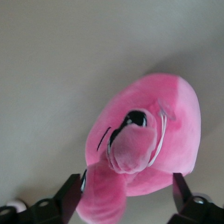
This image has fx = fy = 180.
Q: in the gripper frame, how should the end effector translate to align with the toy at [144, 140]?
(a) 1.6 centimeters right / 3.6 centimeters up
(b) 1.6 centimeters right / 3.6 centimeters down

(a)

